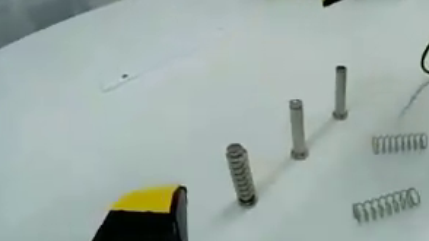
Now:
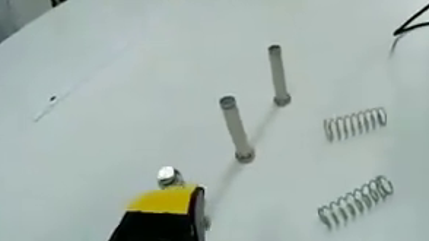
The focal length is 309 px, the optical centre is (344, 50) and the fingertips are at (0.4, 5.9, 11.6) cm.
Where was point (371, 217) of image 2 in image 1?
[398, 221]
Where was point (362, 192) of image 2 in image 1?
[393, 197]
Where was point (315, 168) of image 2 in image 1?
[358, 174]
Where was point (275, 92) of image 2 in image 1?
[335, 107]
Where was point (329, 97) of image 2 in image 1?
[380, 118]
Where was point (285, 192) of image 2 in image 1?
[329, 188]
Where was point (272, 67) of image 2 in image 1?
[336, 85]
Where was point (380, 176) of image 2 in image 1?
[411, 188]
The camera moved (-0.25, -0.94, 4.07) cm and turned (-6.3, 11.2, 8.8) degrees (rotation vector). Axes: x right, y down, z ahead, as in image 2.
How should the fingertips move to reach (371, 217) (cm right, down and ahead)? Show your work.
Same point in image 1: (398, 221)
Lens distortion: noticeable, but triangulation still works here
Corrected for the turn = (398, 221) rotated by (6.3, -11.2, -8.8) degrees = (357, 171)
Parallax in y = 171 - 217 = -46 px
Pixels from centre = 171 - 50 = 121 px
Depth = (focal length * move down - pixels from centre * move ahead) / parallax = (309 * (-0.94) - 121 * 4.07) / (-46) = (-290.46 - 492.47) / (-46) = -782.93 / (-46) = 17.0 cm
Right of the camera ~ 1.7 cm
Down from the camera ~ 10.2 cm
Offset = (right, down, depth) - fingertips = (1.7, 10.2, 17.0) - (0.4, 5.9, 11.6) = (1.3, 4.3, 5.4) cm
If I closed now, would that point be between the fingertips? no
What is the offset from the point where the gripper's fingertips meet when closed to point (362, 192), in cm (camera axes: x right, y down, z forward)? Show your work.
Same point in image 1: (393, 197)
Lens distortion: too large to triangulate
Estimated depth ~ 19.2 cm
Right of the camera ~ 1.2 cm
Down from the camera ~ 9.5 cm
Offset = (right, down, depth) - fingertips = (1.2, 9.5, 19.2) - (0.4, 5.9, 11.6) = (0.8, 3.6, 7.6) cm
If I closed now, would that point be between the fingertips? no
